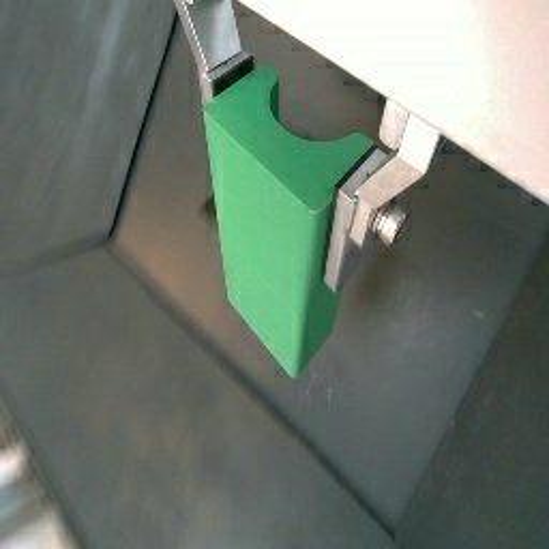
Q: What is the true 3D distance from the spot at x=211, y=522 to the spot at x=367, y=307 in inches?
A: 9.2 in
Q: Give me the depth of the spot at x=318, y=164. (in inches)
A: 4.6 in
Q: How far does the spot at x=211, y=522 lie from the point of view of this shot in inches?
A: 13.4 in
